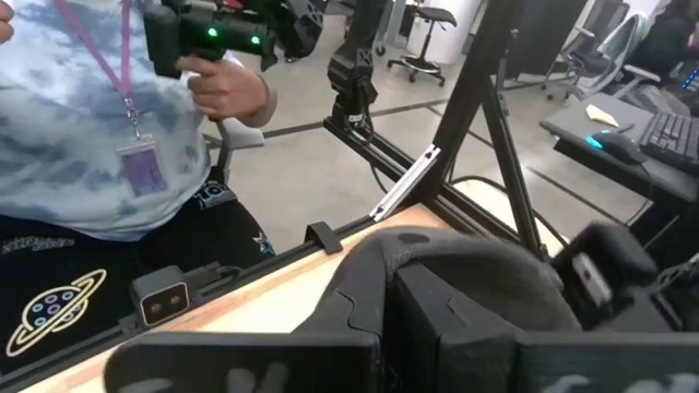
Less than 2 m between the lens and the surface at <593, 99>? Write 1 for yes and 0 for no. 1
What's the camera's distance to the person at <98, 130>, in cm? 60.0 cm
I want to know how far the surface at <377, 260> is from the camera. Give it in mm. 94 mm
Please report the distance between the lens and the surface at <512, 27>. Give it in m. 0.437 m
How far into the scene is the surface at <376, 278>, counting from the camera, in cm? 8.1 cm
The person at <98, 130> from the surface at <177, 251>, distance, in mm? 273 mm
